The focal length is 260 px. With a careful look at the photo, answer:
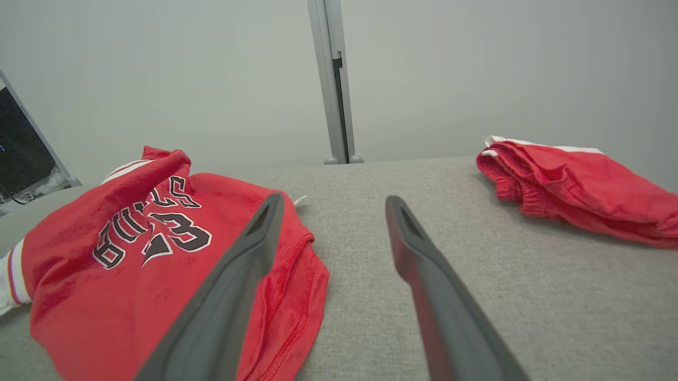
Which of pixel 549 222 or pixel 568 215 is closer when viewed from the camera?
pixel 568 215

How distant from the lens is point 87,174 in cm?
86.7

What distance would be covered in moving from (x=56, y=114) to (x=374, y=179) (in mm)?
1024

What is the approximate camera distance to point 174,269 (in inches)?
8.89

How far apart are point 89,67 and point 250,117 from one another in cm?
45.6

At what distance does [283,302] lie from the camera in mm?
189

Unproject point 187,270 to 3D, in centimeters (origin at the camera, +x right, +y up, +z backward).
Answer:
(-13.2, -7.3, -22.4)

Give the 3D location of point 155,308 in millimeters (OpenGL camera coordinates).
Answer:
(-141, -95, -195)

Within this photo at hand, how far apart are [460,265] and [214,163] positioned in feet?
2.430

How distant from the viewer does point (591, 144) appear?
1.914 feet

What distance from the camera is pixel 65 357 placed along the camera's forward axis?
17.7 cm

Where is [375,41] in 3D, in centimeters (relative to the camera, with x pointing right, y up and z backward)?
(8.0, 31.1, -54.3)

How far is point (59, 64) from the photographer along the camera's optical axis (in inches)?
26.03

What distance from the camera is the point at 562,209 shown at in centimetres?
21.0

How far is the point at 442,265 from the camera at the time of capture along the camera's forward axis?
7.4 centimetres

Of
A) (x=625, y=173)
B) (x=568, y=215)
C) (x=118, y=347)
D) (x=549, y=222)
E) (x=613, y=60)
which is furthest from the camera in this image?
(x=613, y=60)

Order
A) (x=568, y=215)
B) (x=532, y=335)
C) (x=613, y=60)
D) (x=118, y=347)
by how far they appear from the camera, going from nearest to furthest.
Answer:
(x=532, y=335) < (x=118, y=347) < (x=568, y=215) < (x=613, y=60)

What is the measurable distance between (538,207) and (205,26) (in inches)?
27.59

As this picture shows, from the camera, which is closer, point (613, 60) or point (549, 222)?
point (549, 222)

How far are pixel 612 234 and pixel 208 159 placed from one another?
32.82 inches

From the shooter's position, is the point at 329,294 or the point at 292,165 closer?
the point at 329,294

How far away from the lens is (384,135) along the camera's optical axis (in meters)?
0.650

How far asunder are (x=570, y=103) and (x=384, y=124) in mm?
409
